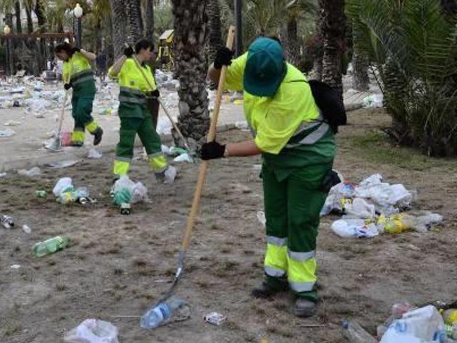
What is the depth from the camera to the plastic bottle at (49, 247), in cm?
504.3
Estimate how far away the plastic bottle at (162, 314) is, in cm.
358.8
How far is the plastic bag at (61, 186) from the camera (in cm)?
683.4
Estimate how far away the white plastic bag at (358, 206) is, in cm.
572.7
